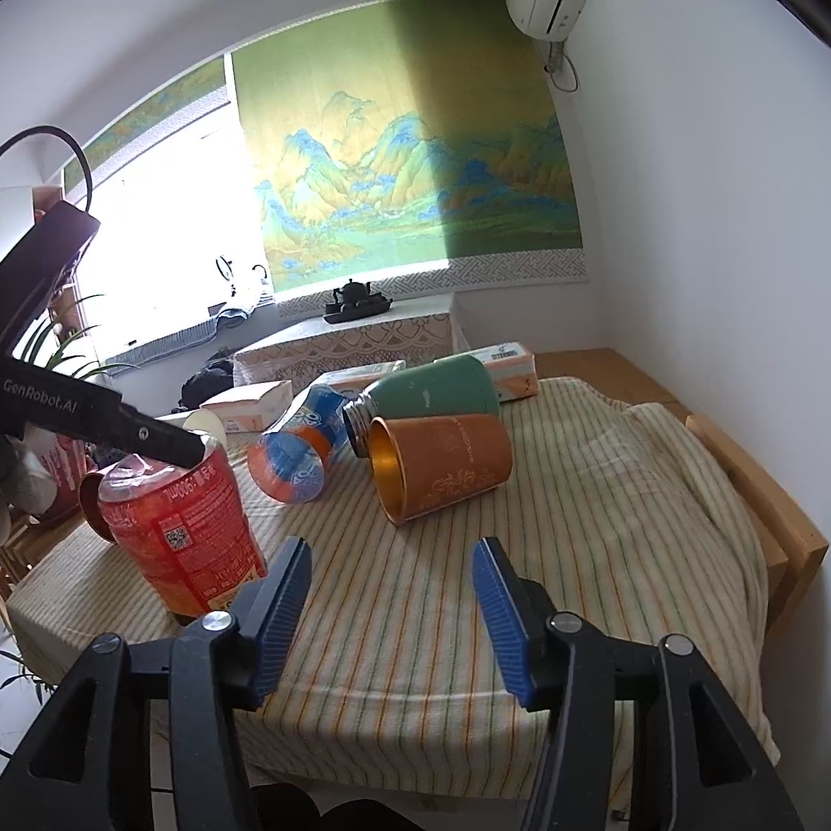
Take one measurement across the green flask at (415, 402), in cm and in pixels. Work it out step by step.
True span ≈ 12.7 cm
Edges: (345, 425), (490, 379)
Span in pixels = sqrt((490 - 345)^2 + (425 - 379)^2) = 152 px
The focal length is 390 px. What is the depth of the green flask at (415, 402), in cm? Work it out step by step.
Distance from the camera = focal length * true span / span in pixels = 390 * 12.7 / 152 = 32.6 cm
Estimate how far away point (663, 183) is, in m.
0.77
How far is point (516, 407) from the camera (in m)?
0.39
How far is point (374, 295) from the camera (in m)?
1.37
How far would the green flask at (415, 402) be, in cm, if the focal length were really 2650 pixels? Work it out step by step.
Distance from the camera = focal length * true span / span in pixels = 2650 * 12.7 / 152 = 221.4 cm
